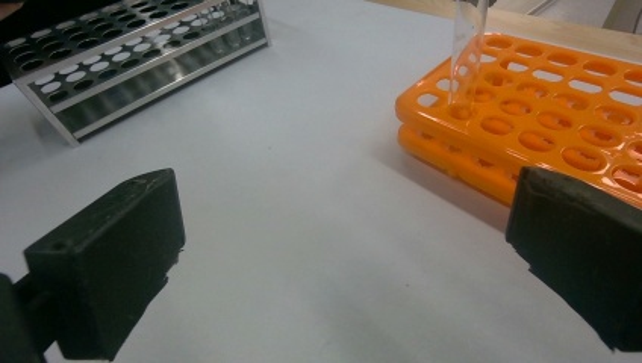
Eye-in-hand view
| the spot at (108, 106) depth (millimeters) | 322 |
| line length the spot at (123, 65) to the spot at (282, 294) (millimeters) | 285 |
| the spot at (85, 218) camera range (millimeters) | 63 |
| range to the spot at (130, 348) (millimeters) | 180 |
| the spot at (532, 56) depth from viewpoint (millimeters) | 247 |
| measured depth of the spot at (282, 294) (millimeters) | 191 |
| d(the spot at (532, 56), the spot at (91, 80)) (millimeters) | 384 |
